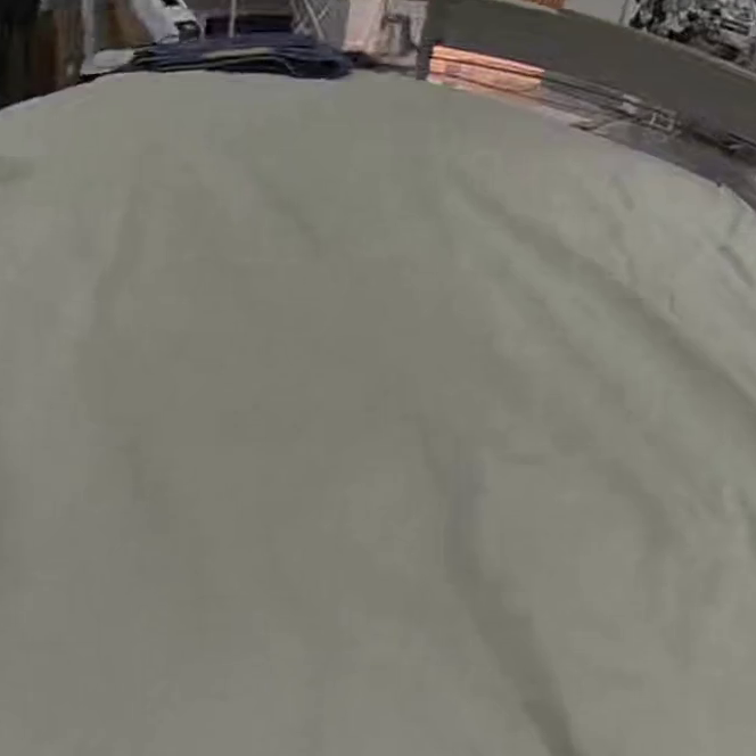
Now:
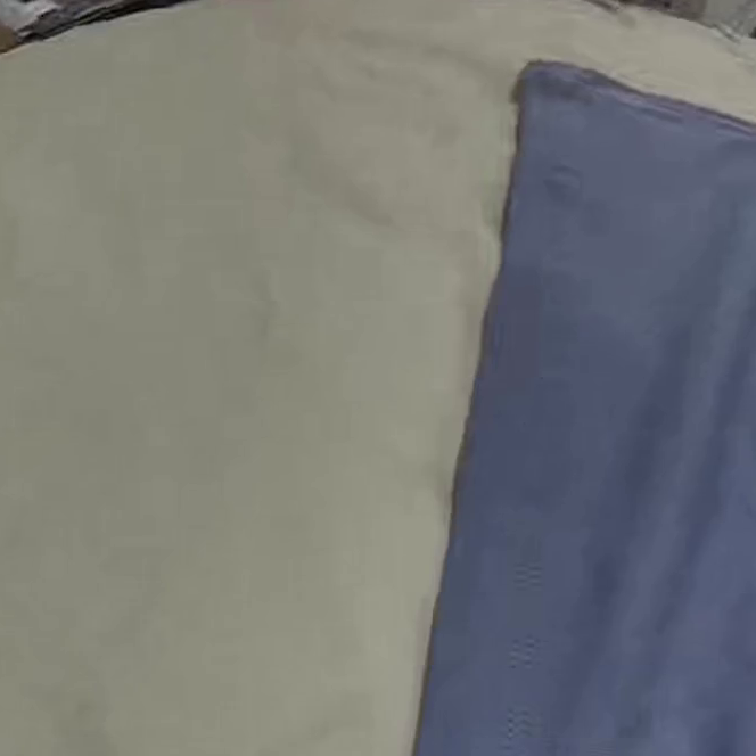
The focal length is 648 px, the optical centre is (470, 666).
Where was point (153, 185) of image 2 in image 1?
[209, 502]
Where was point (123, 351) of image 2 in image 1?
out of view
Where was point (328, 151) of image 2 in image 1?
[478, 523]
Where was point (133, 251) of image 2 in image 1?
[165, 697]
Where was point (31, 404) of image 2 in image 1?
out of view
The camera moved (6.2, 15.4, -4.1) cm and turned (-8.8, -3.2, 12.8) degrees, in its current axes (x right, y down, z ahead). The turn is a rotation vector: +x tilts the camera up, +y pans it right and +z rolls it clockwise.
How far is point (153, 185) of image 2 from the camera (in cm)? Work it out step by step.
Same point in image 1: (209, 502)
Lens distortion: too large to triangulate
Estimated depth ≈ 20.8 cm
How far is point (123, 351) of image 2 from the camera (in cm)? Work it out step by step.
Same point in image 1: out of view, so can't triangulate
Estimated depth ≈ 16.4 cm
